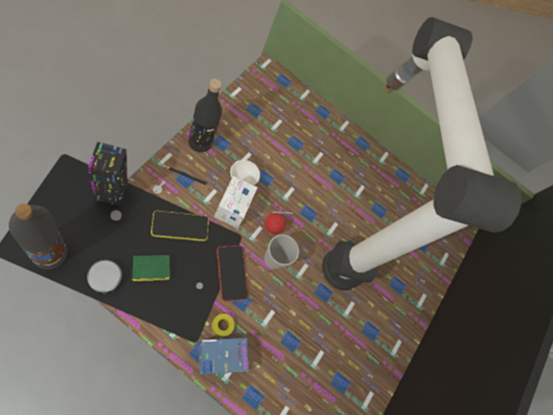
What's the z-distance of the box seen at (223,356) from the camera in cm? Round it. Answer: From the lens, the box seen at (223,356) is about 114 cm away.
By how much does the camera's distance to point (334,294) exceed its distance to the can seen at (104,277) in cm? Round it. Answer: Relative to the can seen at (104,277), point (334,294) is further back by 21 cm.
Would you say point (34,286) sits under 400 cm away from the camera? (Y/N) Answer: Y
